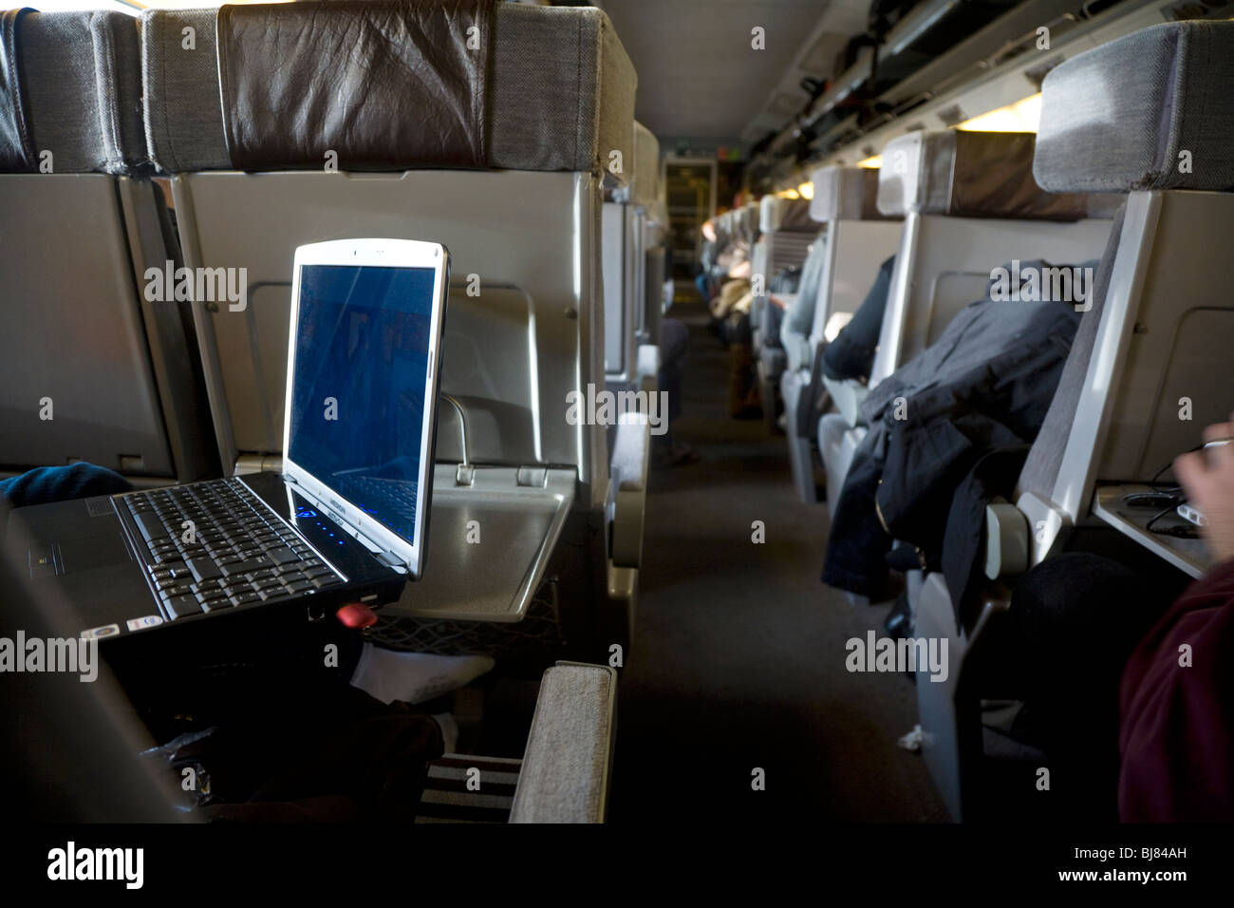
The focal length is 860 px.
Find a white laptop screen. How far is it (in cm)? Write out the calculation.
Pixel: (363, 386)
Opposite edges: (358, 267), (375, 519)
Span in pixels = √((375 − 358)² + (519 − 267)²) = 253 px
Actual span ≈ 21.1 cm
Depth = focal length × actual span ÷ span in pixels = 860 × 21.1 ÷ 253 = 71.7 cm
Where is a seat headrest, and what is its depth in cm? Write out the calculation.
Pixel: (970, 177)
Opposite edges: (881, 167), (1086, 199)
Span in pixels = √((1086 − 881)² + (199 − 167)²) = 207 px
Actual span ≈ 38.2 cm
Depth = focal length × actual span ÷ span in pixels = 860 × 38.2 ÷ 207 = 158.7 cm
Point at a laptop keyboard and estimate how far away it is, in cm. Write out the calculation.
Pixel: (220, 549)
Opposite edges: (116, 501), (338, 583)
Span in pixels = √((338 − 116)² + (583 − 501)²) = 237 px
Actual span ≈ 19.3 cm
Depth = focal length × actual span ÷ span in pixels = 860 × 19.3 ÷ 237 = 70.0 cm
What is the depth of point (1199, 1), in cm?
148.3
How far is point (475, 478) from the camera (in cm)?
89.6
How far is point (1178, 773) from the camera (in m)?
0.619
